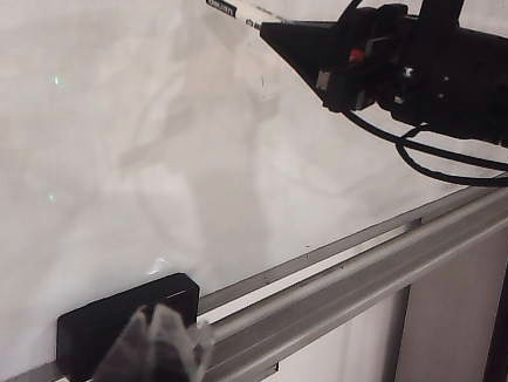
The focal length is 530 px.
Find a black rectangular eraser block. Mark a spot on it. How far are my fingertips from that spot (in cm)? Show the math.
Where the fingertips would meet: pixel (145, 335), depth ~ 9.5 cm
Black rectangular eraser block: pixel (89, 328), depth ~ 40.9 cm
Forward = object depth - fingertip depth = 40.9 - 9.5 = 31.4 cm
Right of the fingertips ~ -7.3 cm
Down from the fingertips ~ 12.0 cm
Straight-line distance = sqrt(forward**2 + right**2 + down**2) = sqrt(31.4**2 + (-7.3)**2 + 12.0**2) = 34.4 cm
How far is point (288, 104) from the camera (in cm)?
52.4
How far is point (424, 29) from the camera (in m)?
0.28
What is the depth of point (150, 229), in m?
0.45
